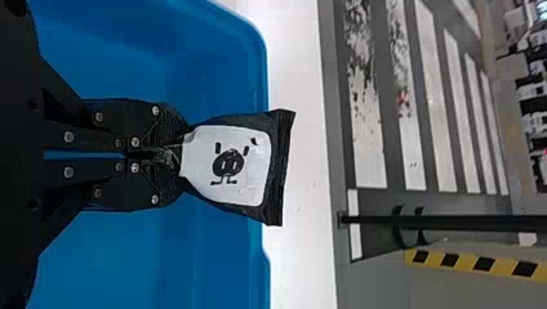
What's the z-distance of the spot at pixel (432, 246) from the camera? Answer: Around 2.15 metres
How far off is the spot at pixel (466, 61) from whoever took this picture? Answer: Around 4.29 metres
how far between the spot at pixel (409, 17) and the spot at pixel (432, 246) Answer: Around 2.34 metres
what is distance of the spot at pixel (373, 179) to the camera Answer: Around 1.94 metres
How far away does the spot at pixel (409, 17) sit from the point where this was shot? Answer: Around 2.97 metres
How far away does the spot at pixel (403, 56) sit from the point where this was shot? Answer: Around 2.68 metres
